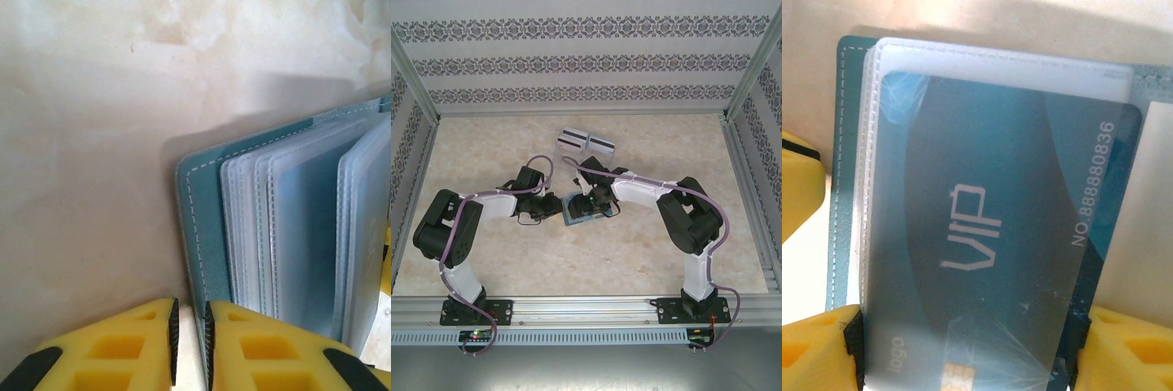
Q: What left-right and up-down translation of the end effector aligns it with the holder at (x=847, y=122), leaving depth alone? Use m. Reply in plain English.
A: The horizontal and vertical correction to target the holder at (x=847, y=122) is 0.037 m left and 0.050 m up.
Q: What left-right and up-down translation of the end effector aligns it with the blue credit card at (x=980, y=220), leaving depth alone? Use m. Reply in plain English.
A: The horizontal and vertical correction to target the blue credit card at (x=980, y=220) is 0.003 m right and 0.037 m up.
Q: how far till the fingertips are even with the holder at (x=847, y=122)
Use m. Reply in plain English.
A: In the gripper's forward direction, the gap from the tips to the holder at (x=847, y=122) measures 0.032 m.
